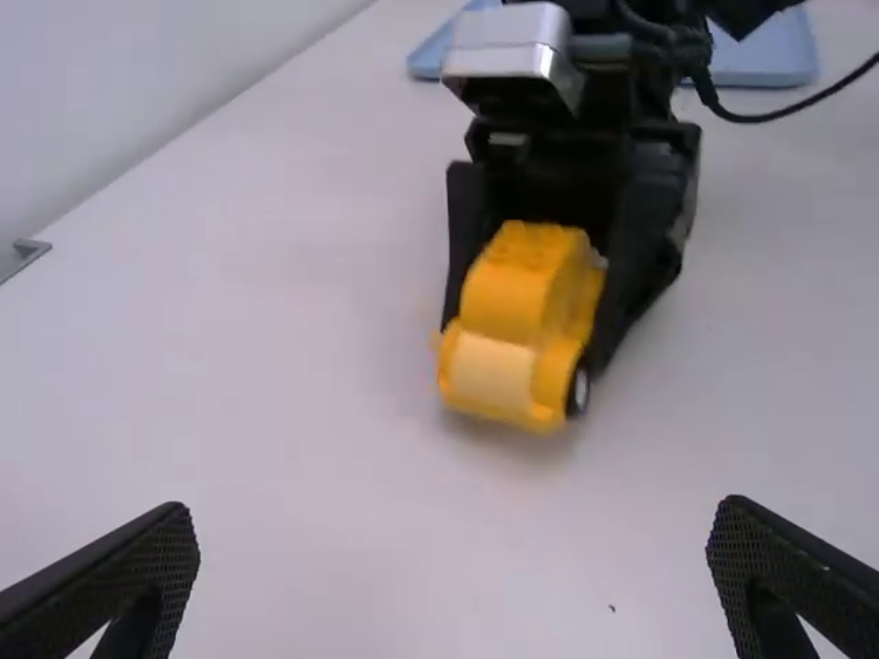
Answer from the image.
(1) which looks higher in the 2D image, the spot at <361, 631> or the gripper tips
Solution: the gripper tips
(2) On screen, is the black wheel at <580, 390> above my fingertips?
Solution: yes
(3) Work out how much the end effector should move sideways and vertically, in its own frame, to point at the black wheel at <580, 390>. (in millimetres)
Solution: 50 millimetres right; 39 millimetres down
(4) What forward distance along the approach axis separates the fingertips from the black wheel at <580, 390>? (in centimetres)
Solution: 10.8 centimetres
